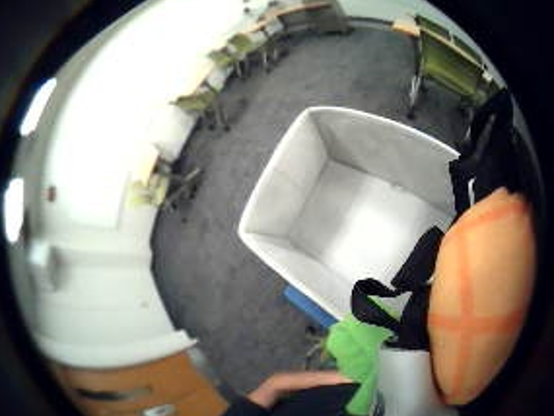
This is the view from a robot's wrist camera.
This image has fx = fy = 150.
> is point 278,100 more distant from the lens than point 166,247
No.
> point 214,207 vs point 249,327, which is further away
Point 214,207.
> What is the true 3D distance from point 249,327 to point 214,207?
~1.25 meters.
> Give me the depth of point 160,280.
~1.81 meters.
> how far away is point 199,162 from the camera in this shot
~1.88 meters.
